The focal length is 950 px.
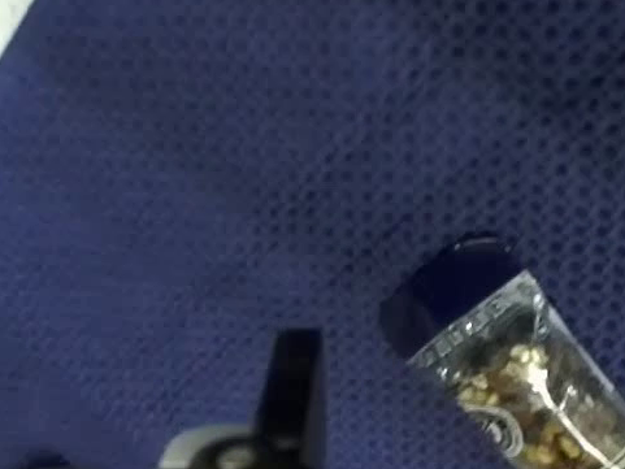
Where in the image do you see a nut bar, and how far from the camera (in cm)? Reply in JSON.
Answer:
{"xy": [560, 409], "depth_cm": 23.6}

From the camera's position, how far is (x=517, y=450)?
246 mm

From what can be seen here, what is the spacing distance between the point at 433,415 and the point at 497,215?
0.07m

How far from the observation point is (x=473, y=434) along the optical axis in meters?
0.27

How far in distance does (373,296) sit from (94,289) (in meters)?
0.09

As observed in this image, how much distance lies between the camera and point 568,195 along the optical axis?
222mm

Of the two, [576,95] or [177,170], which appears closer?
[576,95]

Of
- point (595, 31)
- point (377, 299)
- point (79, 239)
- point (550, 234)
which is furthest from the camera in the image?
point (79, 239)

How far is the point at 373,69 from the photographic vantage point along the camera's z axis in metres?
0.22

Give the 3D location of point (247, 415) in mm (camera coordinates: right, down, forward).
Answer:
(-20, 56, 295)

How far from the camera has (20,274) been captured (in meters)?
0.30

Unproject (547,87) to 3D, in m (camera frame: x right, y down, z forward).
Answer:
(0.054, -0.033, 0.212)

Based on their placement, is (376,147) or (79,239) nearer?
(376,147)

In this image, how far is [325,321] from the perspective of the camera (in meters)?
0.27

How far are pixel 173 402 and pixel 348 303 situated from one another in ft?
0.25

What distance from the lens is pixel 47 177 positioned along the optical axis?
0.899ft

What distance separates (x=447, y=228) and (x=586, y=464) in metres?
0.07

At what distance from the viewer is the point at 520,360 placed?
0.24m
